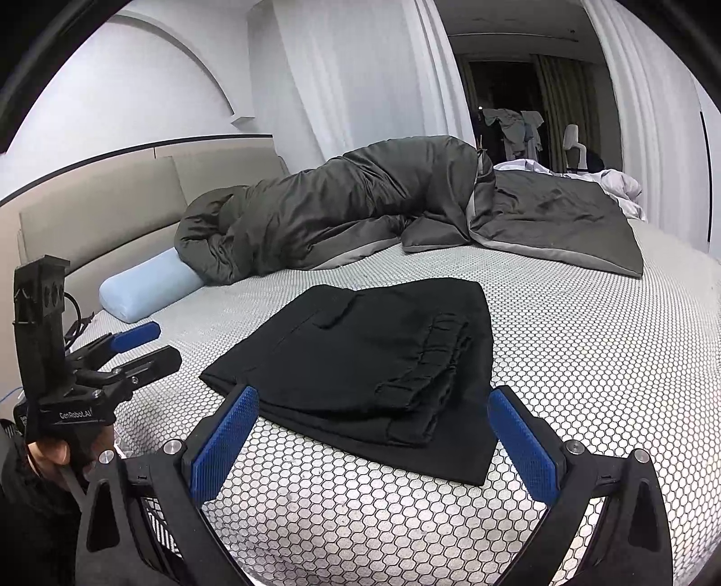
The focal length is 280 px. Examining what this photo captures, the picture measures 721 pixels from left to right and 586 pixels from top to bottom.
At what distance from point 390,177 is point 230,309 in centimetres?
58.7

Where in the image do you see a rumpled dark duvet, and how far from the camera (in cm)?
(361, 207), 79.1 cm

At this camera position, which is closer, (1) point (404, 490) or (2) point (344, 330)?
(1) point (404, 490)

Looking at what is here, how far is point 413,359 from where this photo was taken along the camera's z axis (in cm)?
26.4

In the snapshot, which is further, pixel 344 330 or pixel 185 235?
pixel 185 235

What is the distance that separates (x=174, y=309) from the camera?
63.9 cm

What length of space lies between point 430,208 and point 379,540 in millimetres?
791

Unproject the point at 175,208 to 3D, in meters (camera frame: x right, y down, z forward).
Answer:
(-0.923, -0.484, 1.037)

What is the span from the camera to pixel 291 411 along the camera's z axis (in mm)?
237

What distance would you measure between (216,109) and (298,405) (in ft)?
6.87

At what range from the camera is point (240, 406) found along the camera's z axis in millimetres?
90

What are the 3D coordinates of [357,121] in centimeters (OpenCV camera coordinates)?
(-7.3, -145.3, 179.7)

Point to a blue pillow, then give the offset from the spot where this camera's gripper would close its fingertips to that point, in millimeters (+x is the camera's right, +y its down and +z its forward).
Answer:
(148, 286), offset (-681, -110, 538)

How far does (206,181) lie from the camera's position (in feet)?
4.01

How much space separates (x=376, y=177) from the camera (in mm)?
785

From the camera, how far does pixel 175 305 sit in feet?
2.19

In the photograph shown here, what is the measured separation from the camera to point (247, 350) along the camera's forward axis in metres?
0.34

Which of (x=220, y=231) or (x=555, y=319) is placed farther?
(x=220, y=231)

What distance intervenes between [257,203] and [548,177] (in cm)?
98.0
